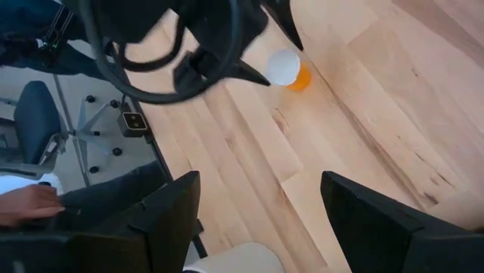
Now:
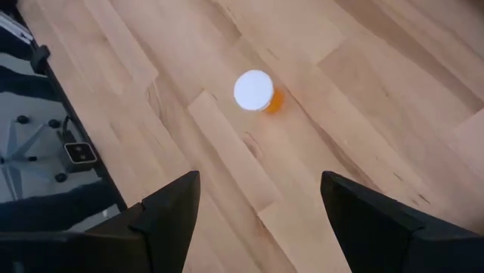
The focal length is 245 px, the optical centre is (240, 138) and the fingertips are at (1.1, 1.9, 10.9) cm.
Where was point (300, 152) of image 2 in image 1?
[323, 128]
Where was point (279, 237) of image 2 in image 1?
[298, 207]
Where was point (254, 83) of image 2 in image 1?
[282, 59]
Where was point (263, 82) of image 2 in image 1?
[290, 59]
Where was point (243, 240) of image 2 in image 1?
[264, 205]
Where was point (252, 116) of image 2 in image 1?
[282, 93]
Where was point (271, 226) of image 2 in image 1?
[291, 196]
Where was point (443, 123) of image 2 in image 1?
[474, 104]
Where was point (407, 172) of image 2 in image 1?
[430, 152]
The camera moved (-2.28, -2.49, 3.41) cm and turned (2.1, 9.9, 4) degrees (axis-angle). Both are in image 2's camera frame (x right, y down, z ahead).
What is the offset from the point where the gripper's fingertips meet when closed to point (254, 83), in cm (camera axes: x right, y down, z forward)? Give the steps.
Same point in image 1: (282, 59)
Lens distortion: small
Corrected for the turn = (282, 59) rotated by (-2.1, -9.9, -4) degrees = (234, 69)
Parallax in x = 234 - 254 = -20 px
Pixels from centre = 234 - 240 = -6 px
Depth = (focal length × move right - pixels from centre × move ahead) / parallax = (245 × (-2.28) - (-6) × 3.41) / (-20) = (-558.6 - (-20.46)) / (-20) = -538.14 / (-20) = 26.9 cm
Right of the camera = (x - centre x) × depth / focal length = (254 - 240) × 26.9 / 245 = 1.5 cm
Down from the camera = (y - centre y) × depth / focal length = (83 - 138) × 26.9 / 245 = -6.0 cm
From the fingertips = (right, down, depth) - fingertips = (1.5, -6.0, 26.9) - (1.1, 1.9, 10.9) = (0.4, -7.9, 16.0) cm
Is that point where the fingertips would close? no
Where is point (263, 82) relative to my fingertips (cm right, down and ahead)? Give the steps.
Same point in image 1: (290, 59)
Lens distortion: small
Corrected for the turn = (290, 59) rotated by (-2.1, -9.9, -4) degrees = (242, 68)
Parallax in x = 242 - 263 = -21 px
Pixels from centre = 242 - 240 = 2 px
Depth = (focal length × move right - pixels from centre × move ahead) / parallax = (245 × (-2.28) - 2 × 3.41) / (-21) = (-558.6 - 6.82) / (-21) = -565.42 / (-21) = 26.9 cm
Right of the camera = (x - centre x) × depth / focal length = (263 - 240) × 26.9 / 245 = 2.5 cm
Down from the camera = (y - centre y) × depth / focal length = (82 - 138) × 26.9 / 245 = -6.1 cm
From the fingertips = (right, down, depth) - fingertips = (2.5, -6.1, 26.9) - (1.1, 1.9, 10.9) = (1.4, -8.0, 16.0) cm
Is that point where the fingertips would close? no
